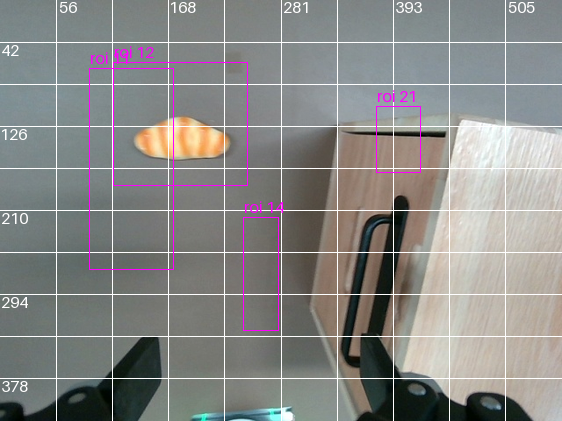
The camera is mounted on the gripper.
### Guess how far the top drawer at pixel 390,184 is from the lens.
Close to 36.0cm.

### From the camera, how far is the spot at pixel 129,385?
The camera is 11.6cm from the spot at pixel 129,385.

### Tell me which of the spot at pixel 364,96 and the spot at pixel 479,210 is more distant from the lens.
The spot at pixel 364,96, it's more distant.

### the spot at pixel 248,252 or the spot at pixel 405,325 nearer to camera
The spot at pixel 405,325 is closer to the camera.

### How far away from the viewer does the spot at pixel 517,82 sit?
That's 58.1cm.

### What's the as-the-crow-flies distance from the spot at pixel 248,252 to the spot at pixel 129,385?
roughly 47.5cm

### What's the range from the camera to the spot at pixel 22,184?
52.3cm.

